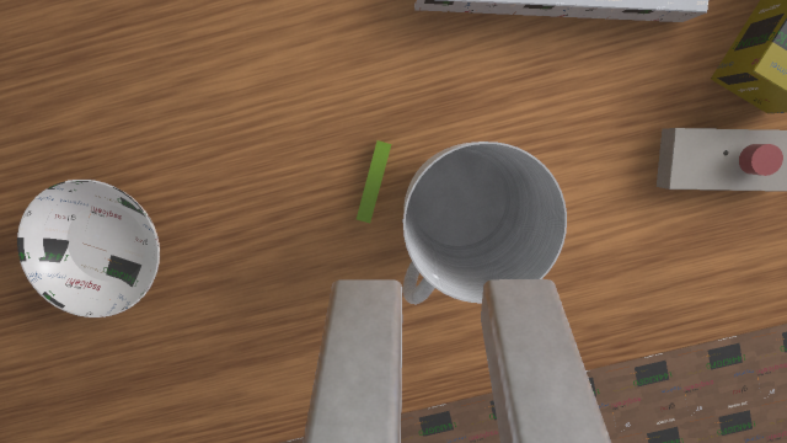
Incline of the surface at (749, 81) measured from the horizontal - 90°
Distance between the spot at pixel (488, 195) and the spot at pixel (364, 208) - 104 mm
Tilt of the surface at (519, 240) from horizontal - 86°
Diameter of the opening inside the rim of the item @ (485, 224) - 96 mm
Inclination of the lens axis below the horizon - 81°
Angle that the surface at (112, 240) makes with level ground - 0°
